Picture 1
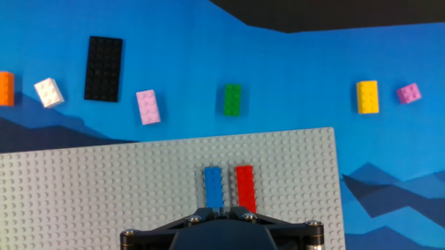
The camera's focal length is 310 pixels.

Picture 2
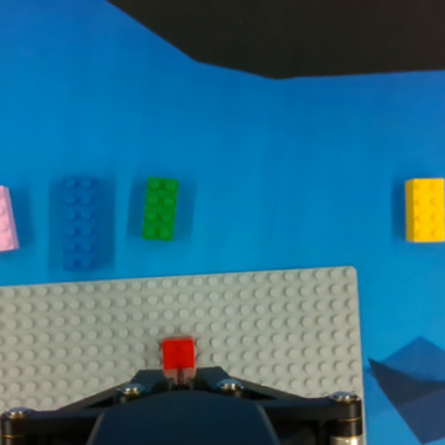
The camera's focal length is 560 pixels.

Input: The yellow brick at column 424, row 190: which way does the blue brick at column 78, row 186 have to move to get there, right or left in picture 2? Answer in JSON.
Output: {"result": "right"}
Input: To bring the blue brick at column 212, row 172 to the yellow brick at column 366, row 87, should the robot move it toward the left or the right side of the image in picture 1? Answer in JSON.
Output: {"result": "right"}
